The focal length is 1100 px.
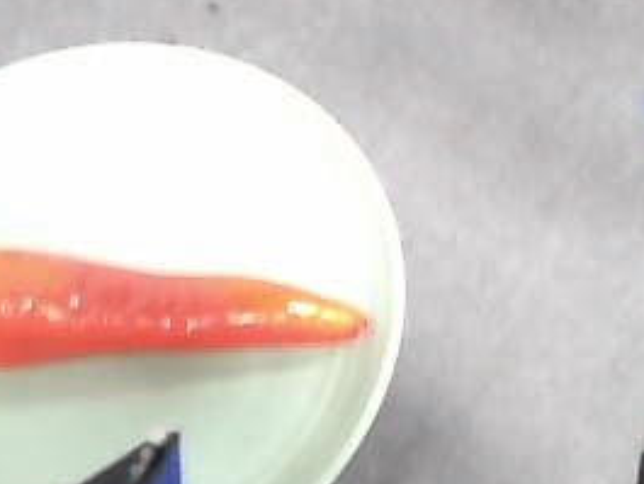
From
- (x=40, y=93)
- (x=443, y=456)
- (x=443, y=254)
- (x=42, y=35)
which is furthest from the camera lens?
(x=42, y=35)

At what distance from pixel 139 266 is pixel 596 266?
0.528ft

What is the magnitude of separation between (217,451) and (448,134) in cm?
14.3

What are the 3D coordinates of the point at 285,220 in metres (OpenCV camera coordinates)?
(-0.013, -0.008, 0.399)

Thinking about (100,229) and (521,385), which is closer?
(521,385)

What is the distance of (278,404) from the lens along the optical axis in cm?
37.0

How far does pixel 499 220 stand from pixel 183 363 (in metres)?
0.122

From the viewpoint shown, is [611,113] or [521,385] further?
[611,113]

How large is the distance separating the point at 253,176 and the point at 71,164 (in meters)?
0.068

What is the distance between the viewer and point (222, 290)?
14.43 inches

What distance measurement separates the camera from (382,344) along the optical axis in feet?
1.170

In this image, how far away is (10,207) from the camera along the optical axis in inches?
16.21

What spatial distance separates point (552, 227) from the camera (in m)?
0.392

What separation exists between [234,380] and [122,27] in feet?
0.510

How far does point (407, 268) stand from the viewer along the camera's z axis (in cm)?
38.9

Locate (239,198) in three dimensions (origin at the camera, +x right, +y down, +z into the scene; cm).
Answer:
(-3.0, -1.6, 40.5)

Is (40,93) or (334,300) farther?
(40,93)

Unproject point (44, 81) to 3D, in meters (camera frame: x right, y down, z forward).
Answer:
(-0.101, -0.059, 0.416)

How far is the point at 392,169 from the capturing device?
0.407 metres

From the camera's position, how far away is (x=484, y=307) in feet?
1.247

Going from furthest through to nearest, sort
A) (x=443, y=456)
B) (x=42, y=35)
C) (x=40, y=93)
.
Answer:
1. (x=42, y=35)
2. (x=40, y=93)
3. (x=443, y=456)

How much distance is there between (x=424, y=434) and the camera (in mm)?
363

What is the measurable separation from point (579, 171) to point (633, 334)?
6.6 cm
